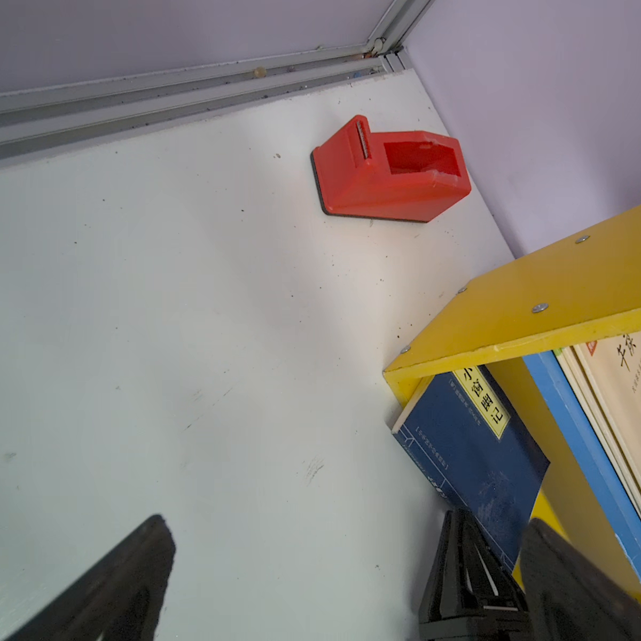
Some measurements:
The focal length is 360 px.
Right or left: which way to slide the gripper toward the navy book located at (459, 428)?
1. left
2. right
2
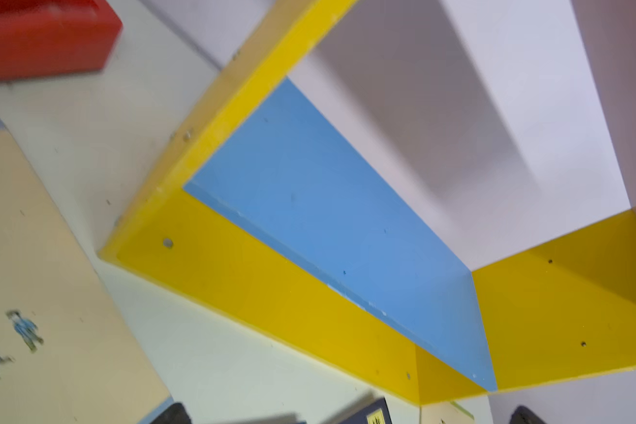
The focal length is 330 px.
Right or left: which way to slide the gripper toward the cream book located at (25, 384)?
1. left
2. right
1
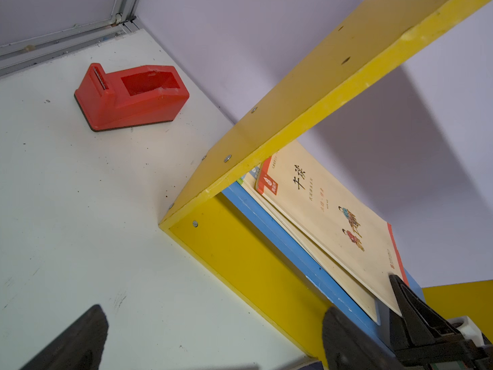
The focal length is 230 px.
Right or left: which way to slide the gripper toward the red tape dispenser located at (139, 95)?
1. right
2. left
2
